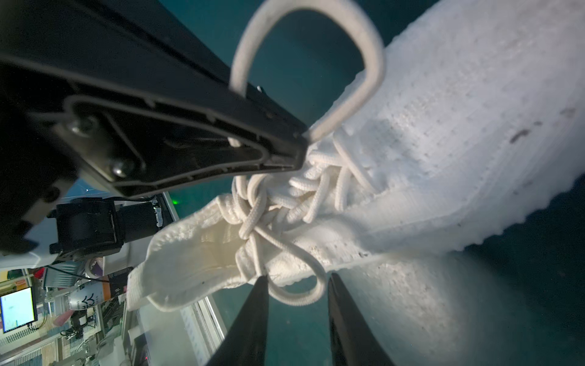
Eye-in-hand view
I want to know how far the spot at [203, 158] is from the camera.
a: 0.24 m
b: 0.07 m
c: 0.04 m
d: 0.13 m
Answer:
b: 0.07 m
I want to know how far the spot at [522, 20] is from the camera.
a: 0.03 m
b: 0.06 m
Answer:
b: 0.06 m
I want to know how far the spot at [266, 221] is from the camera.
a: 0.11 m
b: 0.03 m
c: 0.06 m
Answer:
a: 0.11 m
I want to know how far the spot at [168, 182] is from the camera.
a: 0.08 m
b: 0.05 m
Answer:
a: 0.08 m
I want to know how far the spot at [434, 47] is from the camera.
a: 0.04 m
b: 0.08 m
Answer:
b: 0.08 m
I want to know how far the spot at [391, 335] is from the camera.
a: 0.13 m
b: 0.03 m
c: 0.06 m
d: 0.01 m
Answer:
a: 0.13 m
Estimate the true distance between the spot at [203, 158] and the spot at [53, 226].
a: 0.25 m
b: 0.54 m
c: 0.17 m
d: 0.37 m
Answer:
d: 0.37 m
